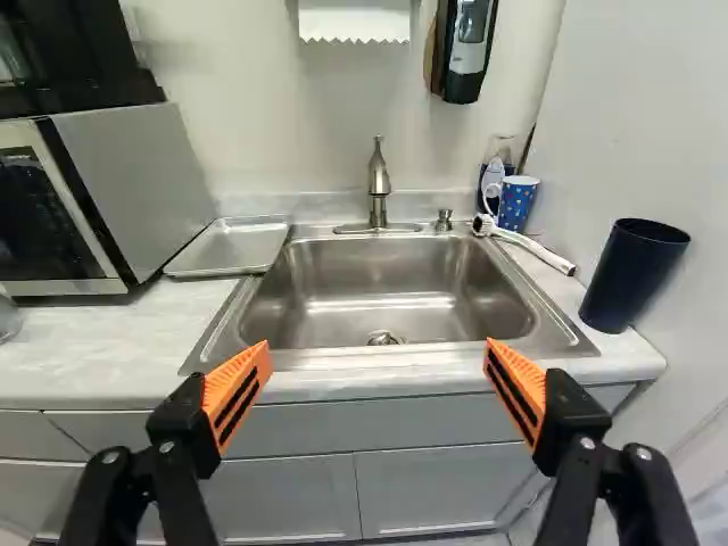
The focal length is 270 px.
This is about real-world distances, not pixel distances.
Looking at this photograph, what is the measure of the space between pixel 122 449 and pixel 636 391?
2.114ft

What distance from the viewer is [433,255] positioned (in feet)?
2.60

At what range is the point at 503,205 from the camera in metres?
0.72

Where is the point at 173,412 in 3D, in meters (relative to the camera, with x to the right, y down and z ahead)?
(-0.080, 0.051, 0.107)

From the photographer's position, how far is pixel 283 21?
613 millimetres

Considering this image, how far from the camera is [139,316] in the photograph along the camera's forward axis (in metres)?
0.49

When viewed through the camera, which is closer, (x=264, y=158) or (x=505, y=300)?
(x=505, y=300)

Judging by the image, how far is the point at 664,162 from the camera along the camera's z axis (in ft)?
1.28

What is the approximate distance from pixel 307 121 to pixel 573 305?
2.512 ft

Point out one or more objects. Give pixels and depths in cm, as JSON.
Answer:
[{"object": "faucet", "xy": [379, 189], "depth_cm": 52.8}]

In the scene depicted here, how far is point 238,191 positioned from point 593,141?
2.920 feet

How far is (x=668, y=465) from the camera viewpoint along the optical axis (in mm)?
93

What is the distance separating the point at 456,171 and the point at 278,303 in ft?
2.11

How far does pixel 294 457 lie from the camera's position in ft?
1.58

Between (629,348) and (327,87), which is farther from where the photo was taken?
(327,87)

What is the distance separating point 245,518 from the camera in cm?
66.5

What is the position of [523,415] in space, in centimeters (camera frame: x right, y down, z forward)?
(7.2, 6.4, 13.1)

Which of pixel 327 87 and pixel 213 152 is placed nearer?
pixel 327 87
